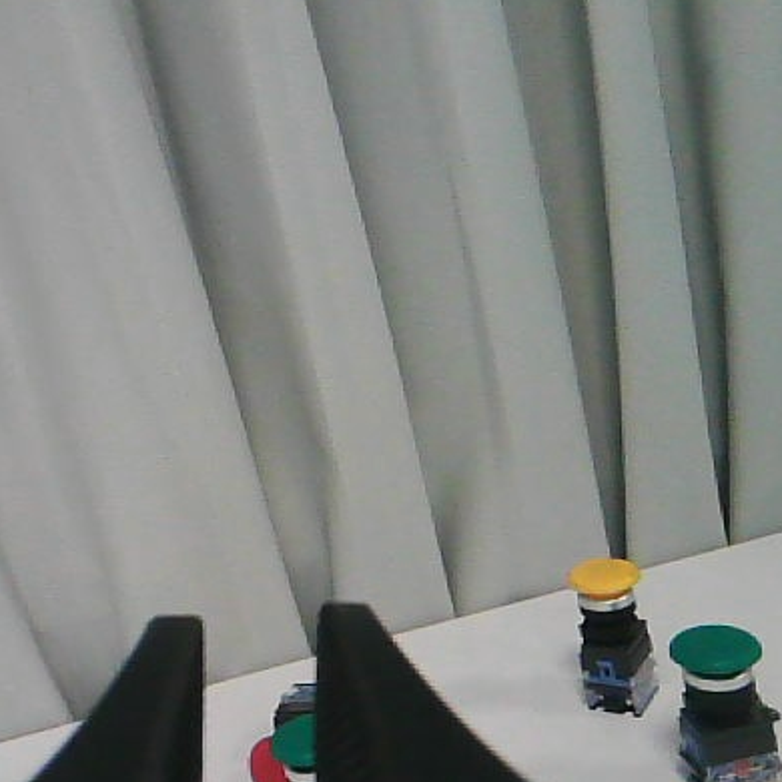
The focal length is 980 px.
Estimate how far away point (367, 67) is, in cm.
60.8
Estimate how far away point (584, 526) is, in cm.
69.6
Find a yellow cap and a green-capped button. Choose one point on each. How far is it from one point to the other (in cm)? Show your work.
Yellow cap: at (602, 580), depth ~ 53.0 cm
Green-capped button: at (706, 650), depth ~ 44.3 cm
Offset in the image plane ~ 2.5 cm
Depth offset = 53.0 - 44.3 = 8.7 cm
Total distance = sqrt(offset in the image plane**2 + depth offset**2) = sqrt(2.5**2 + 8.7**2) = 9.1 cm
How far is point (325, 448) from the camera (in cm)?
64.3
